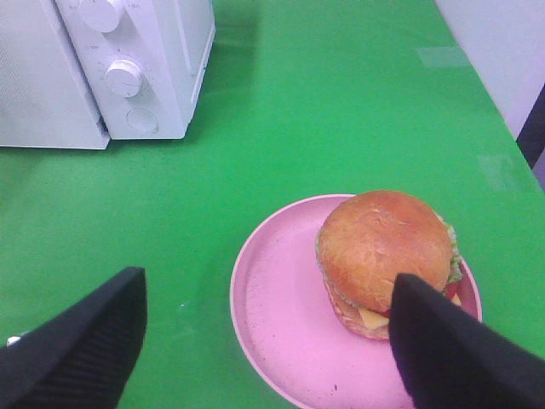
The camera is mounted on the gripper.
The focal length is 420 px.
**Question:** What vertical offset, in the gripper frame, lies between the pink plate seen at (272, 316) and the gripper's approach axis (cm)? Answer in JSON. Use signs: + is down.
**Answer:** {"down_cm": 16.3}

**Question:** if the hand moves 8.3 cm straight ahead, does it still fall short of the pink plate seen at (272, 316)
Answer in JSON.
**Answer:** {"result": true}

